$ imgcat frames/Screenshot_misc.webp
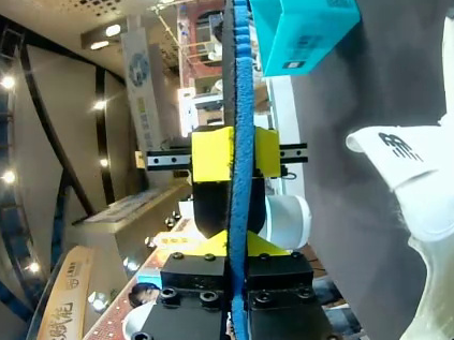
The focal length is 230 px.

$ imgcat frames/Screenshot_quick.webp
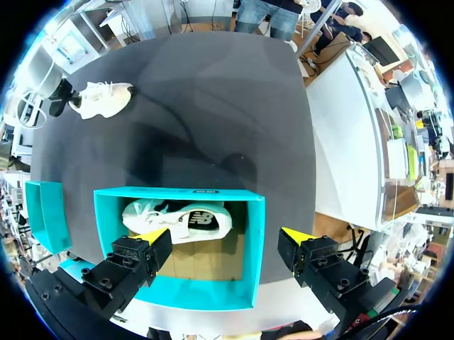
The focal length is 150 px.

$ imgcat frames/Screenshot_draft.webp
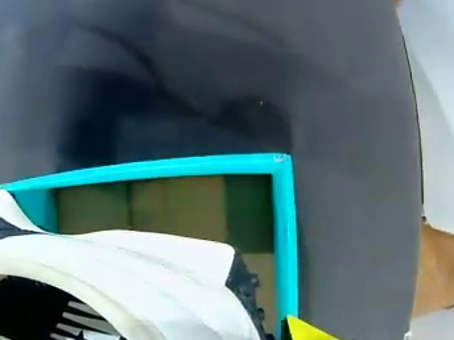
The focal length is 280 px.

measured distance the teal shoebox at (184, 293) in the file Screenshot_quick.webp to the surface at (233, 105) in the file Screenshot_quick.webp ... 2 feet
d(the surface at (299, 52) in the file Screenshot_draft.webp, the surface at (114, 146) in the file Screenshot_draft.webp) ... 1 foot
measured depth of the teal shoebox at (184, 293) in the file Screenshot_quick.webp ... 1 foot
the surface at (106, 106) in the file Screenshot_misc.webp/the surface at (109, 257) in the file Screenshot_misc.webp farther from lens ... the surface at (106, 106) in the file Screenshot_misc.webp
